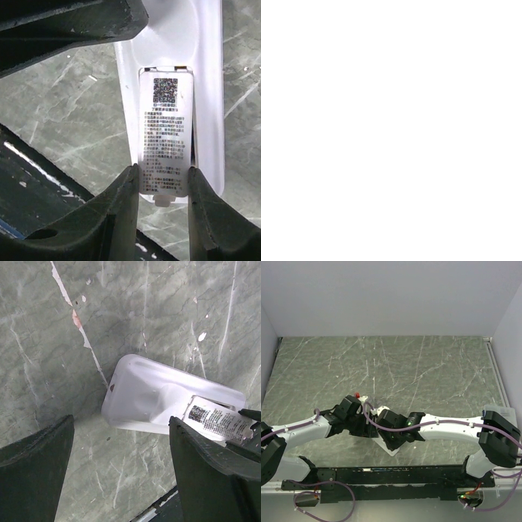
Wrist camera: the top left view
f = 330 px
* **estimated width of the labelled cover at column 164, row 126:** 23 mm.
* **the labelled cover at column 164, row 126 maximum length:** 55 mm.
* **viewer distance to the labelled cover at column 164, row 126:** 141 mm.
